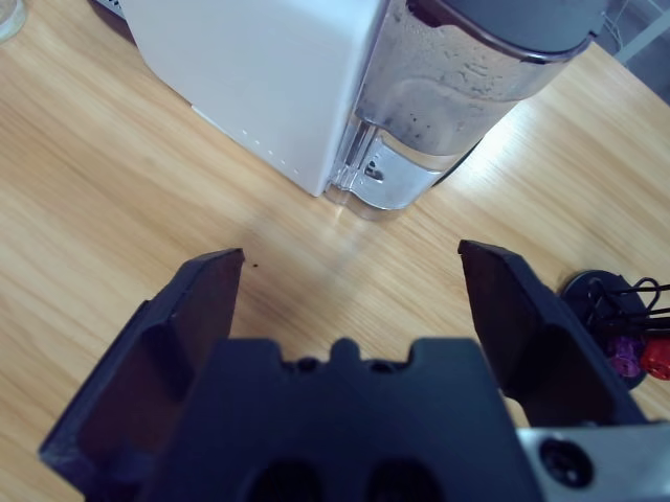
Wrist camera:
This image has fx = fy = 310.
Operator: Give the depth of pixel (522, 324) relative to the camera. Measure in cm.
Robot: Depth: 8.0 cm.
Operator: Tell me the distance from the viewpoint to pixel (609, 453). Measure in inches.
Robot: Its depth is about 1.7 in.
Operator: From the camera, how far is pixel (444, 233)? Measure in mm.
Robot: Somewhere near 275 mm.
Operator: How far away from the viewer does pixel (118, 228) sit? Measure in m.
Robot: Depth: 0.219 m.
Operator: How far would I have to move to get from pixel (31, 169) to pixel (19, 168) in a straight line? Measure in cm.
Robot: Best guess: 0.9 cm.
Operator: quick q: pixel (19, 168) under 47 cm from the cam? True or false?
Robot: true
